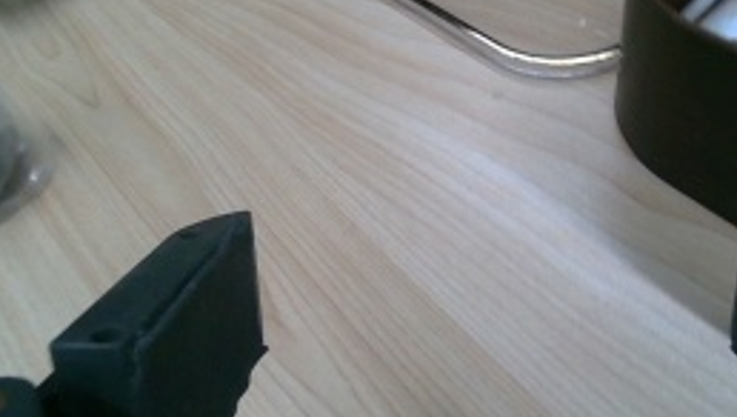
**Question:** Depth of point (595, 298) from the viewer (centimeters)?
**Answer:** 17.6 centimeters

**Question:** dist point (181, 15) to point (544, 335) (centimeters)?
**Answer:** 22.8 centimeters

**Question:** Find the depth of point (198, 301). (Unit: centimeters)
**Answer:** 8.0 centimeters

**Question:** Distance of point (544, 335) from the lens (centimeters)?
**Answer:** 17.3 centimeters

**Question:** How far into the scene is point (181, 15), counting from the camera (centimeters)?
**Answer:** 30.3 centimeters

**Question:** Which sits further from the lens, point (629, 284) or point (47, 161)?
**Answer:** point (47, 161)

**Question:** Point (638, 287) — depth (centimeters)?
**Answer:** 17.4 centimeters

